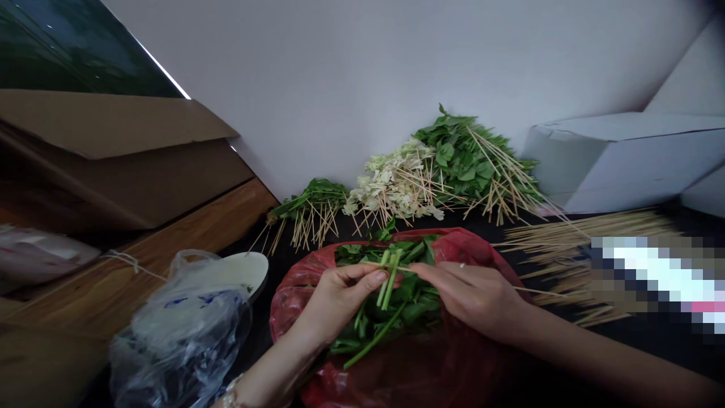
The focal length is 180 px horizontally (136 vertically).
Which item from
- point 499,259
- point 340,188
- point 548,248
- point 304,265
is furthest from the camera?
point 340,188

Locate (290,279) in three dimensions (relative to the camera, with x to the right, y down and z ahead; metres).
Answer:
(-0.127, 0.157, 0.288)

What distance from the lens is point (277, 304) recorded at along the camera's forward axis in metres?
0.253

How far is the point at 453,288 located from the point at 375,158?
1.577 feet

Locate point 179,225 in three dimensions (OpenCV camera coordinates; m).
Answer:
(-0.465, 0.060, 0.433)

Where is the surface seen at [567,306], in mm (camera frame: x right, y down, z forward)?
(288, 192, 255)

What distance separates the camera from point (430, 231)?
329 millimetres

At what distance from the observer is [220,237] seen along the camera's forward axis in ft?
1.677

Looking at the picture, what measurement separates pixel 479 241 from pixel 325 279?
232mm

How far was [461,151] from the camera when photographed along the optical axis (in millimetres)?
468

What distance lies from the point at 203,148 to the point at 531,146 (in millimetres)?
947

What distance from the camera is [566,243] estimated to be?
0.346m

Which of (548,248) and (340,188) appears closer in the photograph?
(548,248)

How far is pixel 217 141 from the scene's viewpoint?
56.9 centimetres

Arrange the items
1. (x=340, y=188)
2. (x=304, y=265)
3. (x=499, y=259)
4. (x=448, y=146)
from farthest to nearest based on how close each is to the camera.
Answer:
1. (x=340, y=188)
2. (x=448, y=146)
3. (x=304, y=265)
4. (x=499, y=259)

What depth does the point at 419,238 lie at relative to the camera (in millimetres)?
351

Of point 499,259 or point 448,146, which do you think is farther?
point 448,146

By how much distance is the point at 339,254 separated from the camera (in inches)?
12.84

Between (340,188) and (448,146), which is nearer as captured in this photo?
(448,146)

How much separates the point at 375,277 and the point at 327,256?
13.1cm

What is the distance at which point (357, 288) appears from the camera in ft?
0.635

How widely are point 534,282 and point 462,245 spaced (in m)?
0.159

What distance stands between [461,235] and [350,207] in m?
0.394
